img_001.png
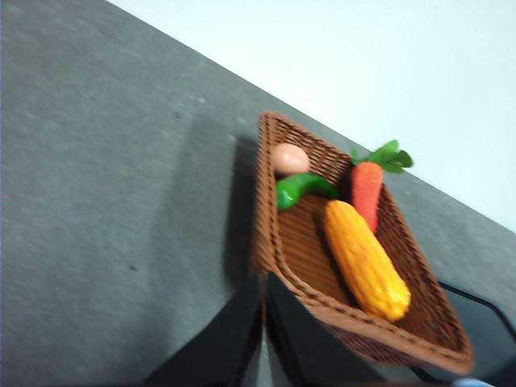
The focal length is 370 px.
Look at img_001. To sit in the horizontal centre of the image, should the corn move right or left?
left
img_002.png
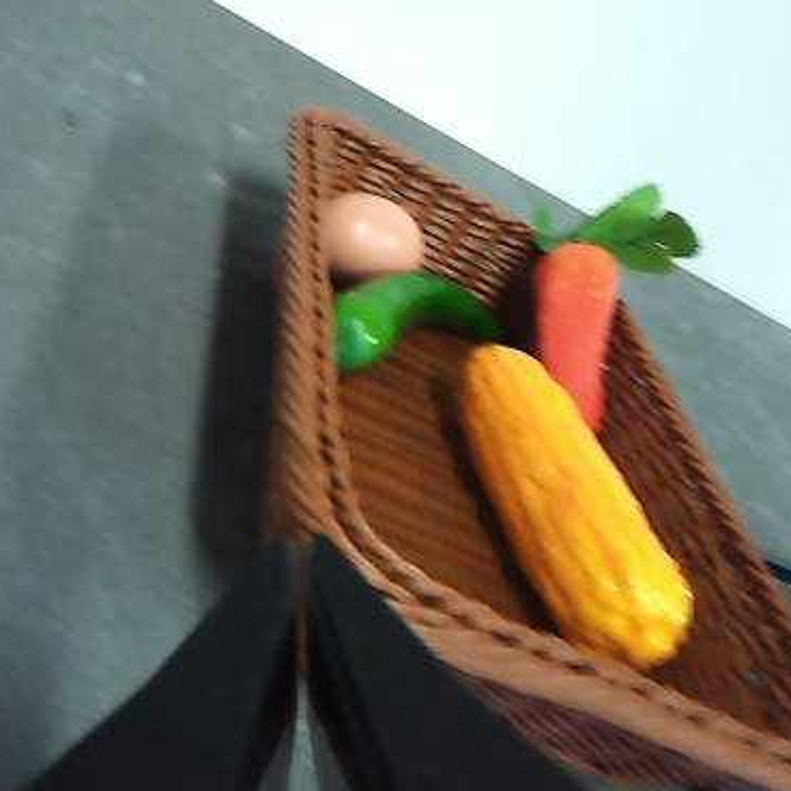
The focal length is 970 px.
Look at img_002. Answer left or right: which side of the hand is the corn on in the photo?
right
